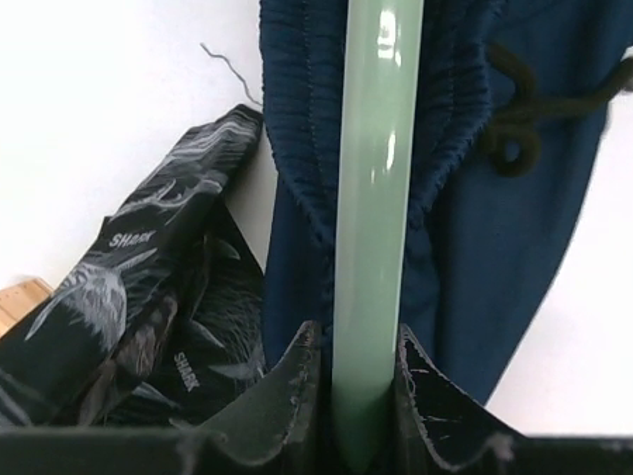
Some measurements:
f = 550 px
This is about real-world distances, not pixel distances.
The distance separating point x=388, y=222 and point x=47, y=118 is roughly 362 mm.
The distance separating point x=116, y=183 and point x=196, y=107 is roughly 83 mm.
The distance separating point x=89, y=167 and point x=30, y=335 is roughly 212 mm.
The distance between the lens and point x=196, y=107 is 352 mm.
